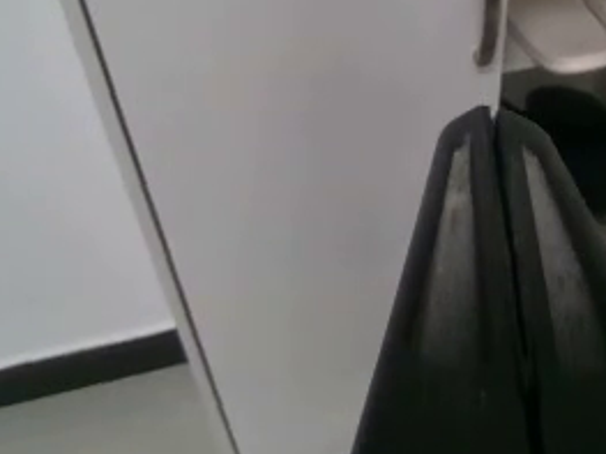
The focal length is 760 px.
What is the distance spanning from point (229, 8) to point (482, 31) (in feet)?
0.45

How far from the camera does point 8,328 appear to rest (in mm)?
865

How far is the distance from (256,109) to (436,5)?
0.11 metres

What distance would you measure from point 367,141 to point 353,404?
0.934 ft

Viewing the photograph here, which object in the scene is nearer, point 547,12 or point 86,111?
point 547,12

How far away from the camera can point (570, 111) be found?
693 millimetres

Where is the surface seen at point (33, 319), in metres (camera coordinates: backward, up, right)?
(-0.860, -0.094, -0.277)

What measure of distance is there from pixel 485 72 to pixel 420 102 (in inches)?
1.62

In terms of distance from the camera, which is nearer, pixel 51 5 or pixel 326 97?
pixel 326 97

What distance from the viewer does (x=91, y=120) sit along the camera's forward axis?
69.3 cm

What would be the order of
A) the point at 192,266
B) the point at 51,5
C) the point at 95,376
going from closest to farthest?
1. the point at 192,266
2. the point at 51,5
3. the point at 95,376

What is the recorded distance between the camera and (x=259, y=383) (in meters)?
0.59

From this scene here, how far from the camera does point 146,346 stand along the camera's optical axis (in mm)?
916

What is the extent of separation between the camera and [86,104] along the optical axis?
682 millimetres

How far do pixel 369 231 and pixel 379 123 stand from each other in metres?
0.09

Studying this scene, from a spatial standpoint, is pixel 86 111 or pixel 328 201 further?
pixel 86 111

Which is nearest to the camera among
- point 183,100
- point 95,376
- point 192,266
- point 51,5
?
point 183,100

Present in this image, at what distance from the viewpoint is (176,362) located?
94.1 cm

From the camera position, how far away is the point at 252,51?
381 millimetres

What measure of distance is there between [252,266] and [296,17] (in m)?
0.18

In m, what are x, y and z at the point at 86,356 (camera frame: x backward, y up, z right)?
(-0.908, -0.141, -0.236)

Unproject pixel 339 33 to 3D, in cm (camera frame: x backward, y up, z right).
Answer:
(-38.3, 9.9, 1.9)

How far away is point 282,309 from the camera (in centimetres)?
53.3
